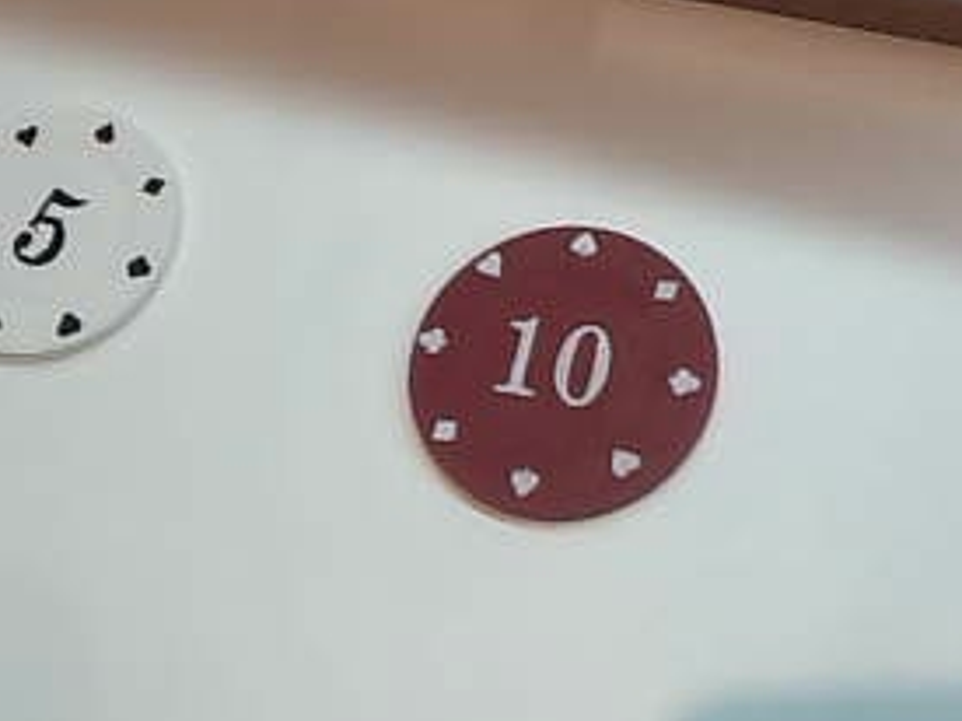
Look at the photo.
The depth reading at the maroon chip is 19.7 cm.
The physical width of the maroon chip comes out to 3.8 cm.
